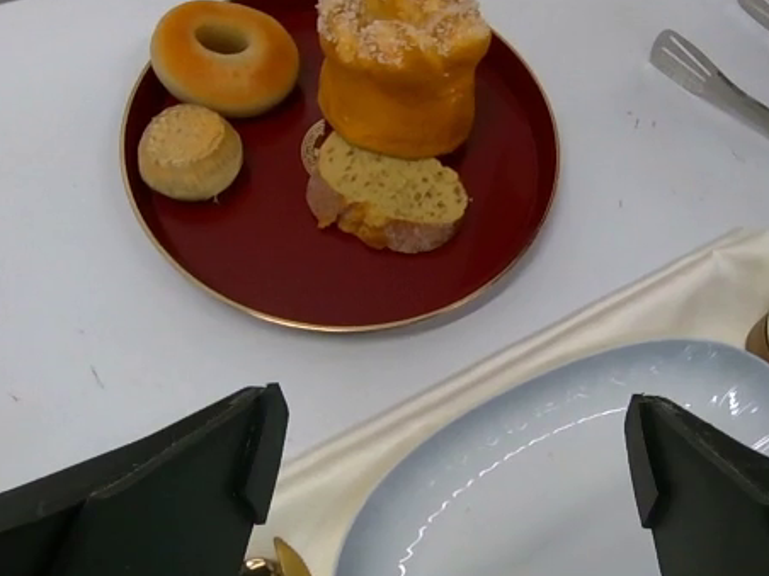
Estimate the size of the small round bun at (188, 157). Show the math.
Actual size ~ 6.3 cm
Edges: (173, 197), (208, 109)
Size in the image = sqrt((208 - 173)**2 + (197 - 109)**2) = 95 px
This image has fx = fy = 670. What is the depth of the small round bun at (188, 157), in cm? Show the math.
Depth = focal length * actual size / size in the image = 670 * 6.3 / 95 = 44.4 cm
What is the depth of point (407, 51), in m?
0.399
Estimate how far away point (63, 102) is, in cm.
47.8
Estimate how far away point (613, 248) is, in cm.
49.1
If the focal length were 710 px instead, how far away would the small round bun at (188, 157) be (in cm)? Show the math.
Depth = focal length * actual size / size in the image = 710 * 6.3 / 95 = 47.1 cm
